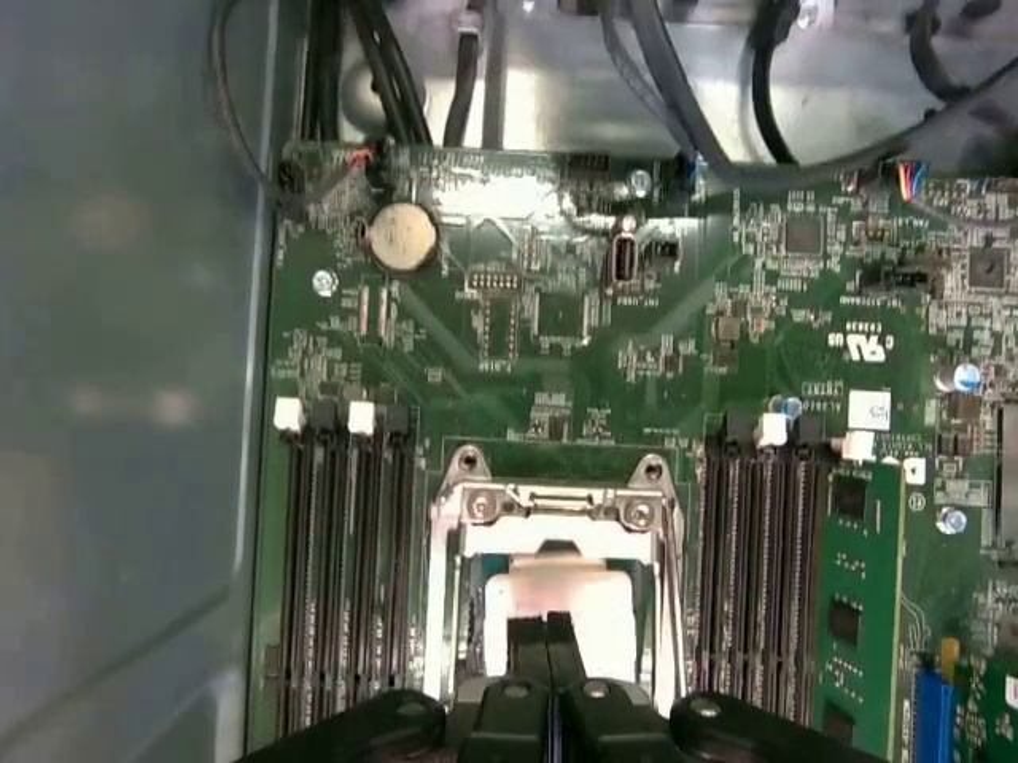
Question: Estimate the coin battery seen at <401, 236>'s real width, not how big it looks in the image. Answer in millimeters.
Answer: I'd put it at 21mm.

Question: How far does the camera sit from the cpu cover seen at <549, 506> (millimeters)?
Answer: Maybe 185mm.

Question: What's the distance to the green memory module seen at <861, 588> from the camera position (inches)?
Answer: Roughly 7in.

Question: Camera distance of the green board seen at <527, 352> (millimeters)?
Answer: 192mm from the camera.

